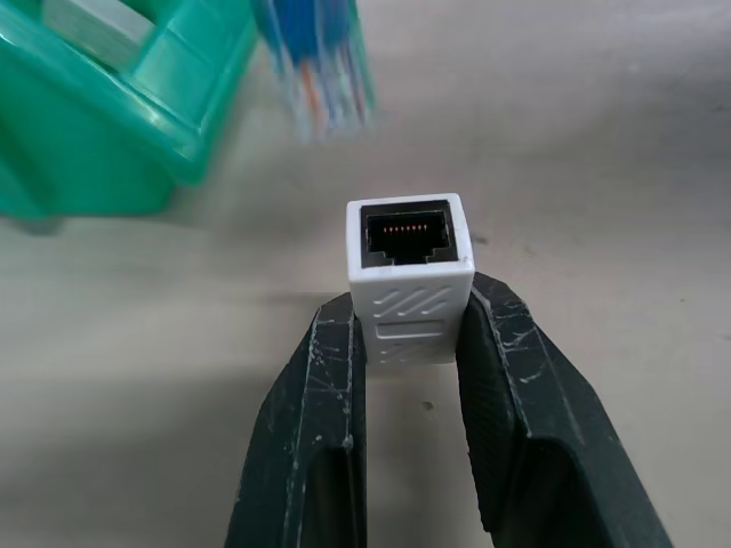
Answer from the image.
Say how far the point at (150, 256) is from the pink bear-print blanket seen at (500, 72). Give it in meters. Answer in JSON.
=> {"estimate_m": null}
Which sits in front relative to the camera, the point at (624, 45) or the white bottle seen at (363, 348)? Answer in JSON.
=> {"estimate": null}
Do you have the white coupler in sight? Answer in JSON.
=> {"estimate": true}
